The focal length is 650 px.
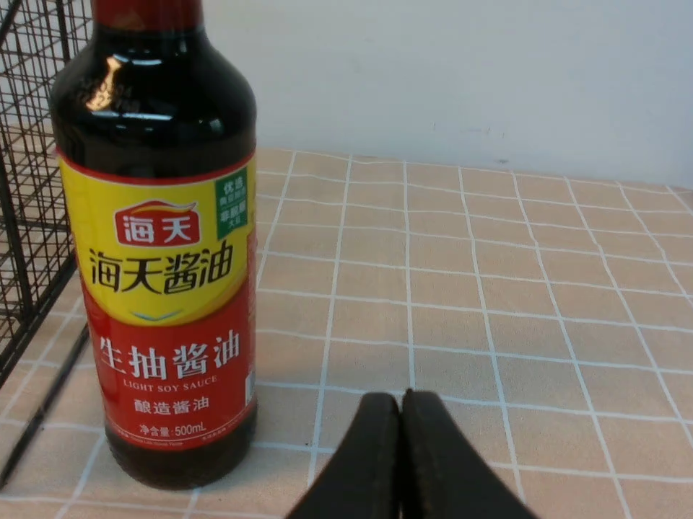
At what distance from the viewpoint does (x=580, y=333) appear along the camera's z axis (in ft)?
1.343

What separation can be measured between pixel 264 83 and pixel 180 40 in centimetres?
40.2

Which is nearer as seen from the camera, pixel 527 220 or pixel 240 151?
pixel 240 151

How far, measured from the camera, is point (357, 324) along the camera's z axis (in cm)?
40.4

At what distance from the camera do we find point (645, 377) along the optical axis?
0.379 meters

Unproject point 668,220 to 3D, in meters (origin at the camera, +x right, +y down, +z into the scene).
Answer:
(0.269, -0.032, 0.537)

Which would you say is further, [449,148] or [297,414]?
[449,148]

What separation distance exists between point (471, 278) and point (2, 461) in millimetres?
294

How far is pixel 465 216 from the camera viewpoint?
52.3cm

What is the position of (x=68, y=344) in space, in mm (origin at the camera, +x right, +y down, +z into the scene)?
(-153, 47, 371)

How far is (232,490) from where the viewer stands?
0.300 m

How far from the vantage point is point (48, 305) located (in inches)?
13.09

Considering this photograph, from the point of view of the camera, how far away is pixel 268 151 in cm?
59.5

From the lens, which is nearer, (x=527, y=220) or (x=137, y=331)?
(x=137, y=331)

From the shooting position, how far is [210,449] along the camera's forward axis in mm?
281

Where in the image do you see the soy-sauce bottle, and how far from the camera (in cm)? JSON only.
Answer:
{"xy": [164, 274], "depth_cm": 21.9}

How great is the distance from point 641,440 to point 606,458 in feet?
0.088

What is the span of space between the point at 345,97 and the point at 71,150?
1.350 feet
